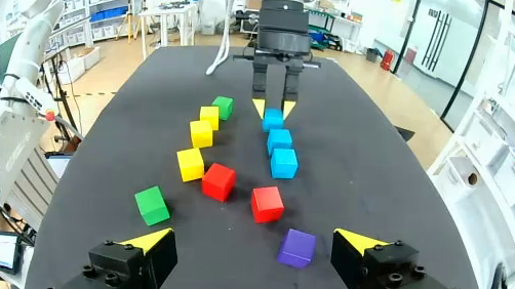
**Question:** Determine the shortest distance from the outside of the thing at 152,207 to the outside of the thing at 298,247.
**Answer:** 0.13 meters

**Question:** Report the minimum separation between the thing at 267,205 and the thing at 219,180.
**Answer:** 0.03 meters

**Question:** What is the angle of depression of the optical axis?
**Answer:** 41 degrees

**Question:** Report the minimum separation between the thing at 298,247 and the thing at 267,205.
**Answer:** 0.03 meters

